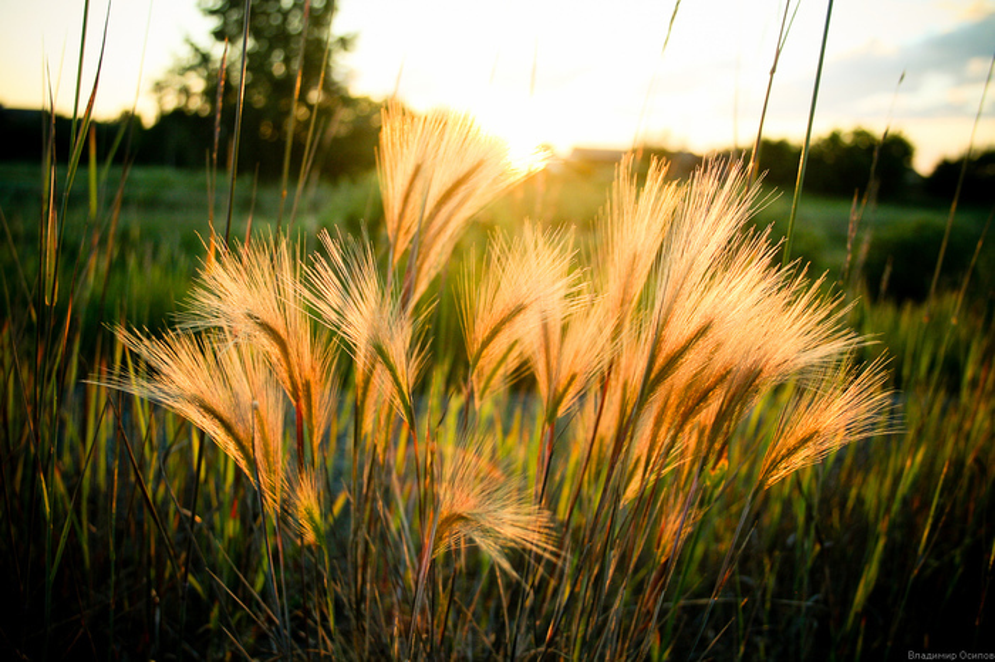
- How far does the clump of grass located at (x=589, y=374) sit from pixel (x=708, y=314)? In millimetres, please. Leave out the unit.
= 69
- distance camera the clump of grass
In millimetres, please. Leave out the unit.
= 344
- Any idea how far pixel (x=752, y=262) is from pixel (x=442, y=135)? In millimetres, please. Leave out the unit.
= 178
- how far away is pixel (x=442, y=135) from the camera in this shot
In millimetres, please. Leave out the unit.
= 347
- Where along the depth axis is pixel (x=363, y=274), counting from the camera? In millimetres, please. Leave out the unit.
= 331
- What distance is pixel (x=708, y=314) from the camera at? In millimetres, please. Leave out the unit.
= 323
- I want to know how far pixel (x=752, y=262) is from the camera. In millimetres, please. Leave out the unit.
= 327
